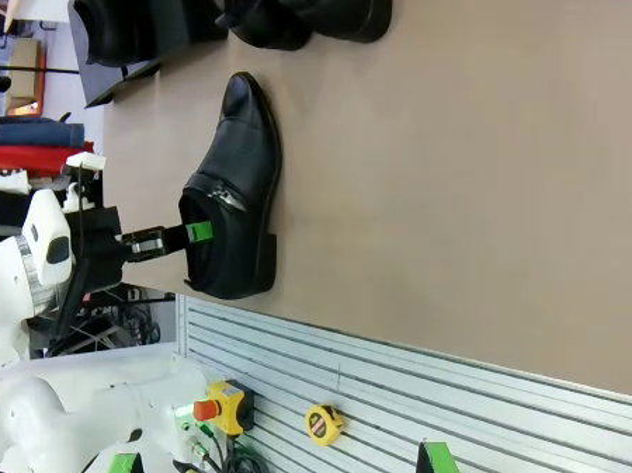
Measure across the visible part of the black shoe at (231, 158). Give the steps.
True span ≈ 27.7 cm
Opposite edges: (224, 298), (236, 74)
Span in the image = √((236 − 224)² + (298 − 74)²) = 224 px
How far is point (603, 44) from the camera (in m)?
0.274
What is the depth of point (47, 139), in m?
1.710
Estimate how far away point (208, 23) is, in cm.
61.7
